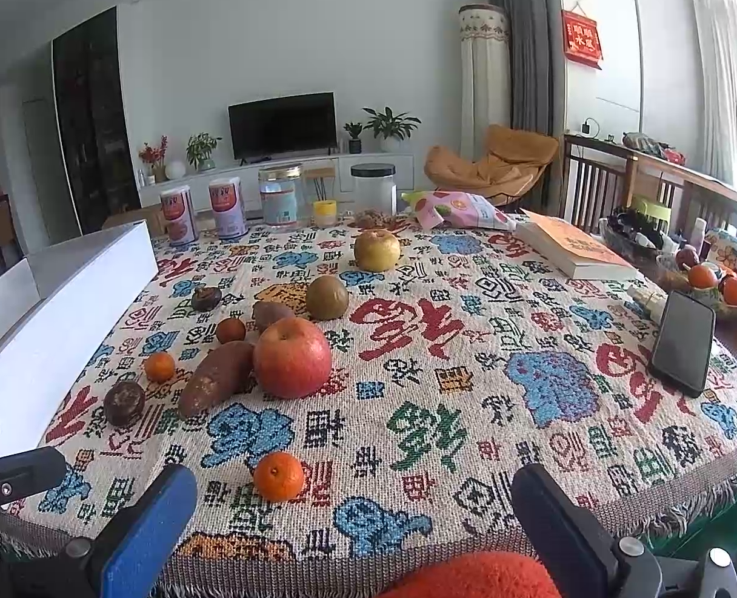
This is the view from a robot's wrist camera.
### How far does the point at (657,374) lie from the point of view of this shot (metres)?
0.31

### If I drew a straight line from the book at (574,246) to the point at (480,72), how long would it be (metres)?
2.63

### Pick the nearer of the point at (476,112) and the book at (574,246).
book at (574,246)

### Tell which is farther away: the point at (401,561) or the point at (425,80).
point at (425,80)

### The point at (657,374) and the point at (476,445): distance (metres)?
0.24

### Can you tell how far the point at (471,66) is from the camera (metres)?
2.48

